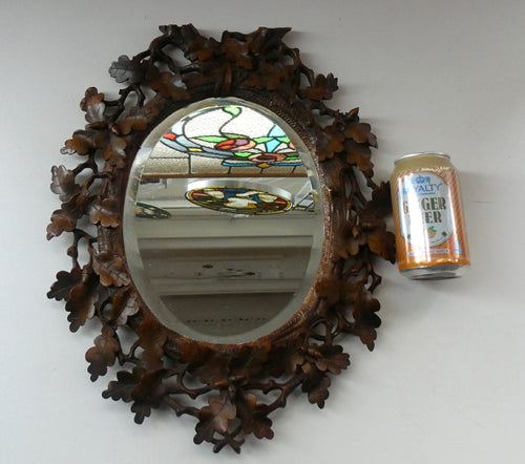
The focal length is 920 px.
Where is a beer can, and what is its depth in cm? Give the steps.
Pixel: (428, 217)
Edges: (420, 153), (437, 277)
Span in pixels = √((437 − 420)² + (277 − 153)²) = 125 px
True span ≈ 12.2 cm
Distance from the camera = focal length × true span ÷ span in pixels = 920 × 12.2 ÷ 125 = 89.8 cm
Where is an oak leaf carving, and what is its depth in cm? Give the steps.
Pixel: (83, 299)
Edges: (74, 331), (90, 267)
Span in pixels = √((90 − 74)² + (331 − 267)²) = 66 px
True span ≈ 6.3 cm
Distance from the camera = focal length × true span ÷ span in pixels = 920 × 6.3 ÷ 66 = 87.8 cm
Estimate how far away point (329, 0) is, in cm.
98.4
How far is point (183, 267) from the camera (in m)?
0.90
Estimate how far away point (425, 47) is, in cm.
98.5
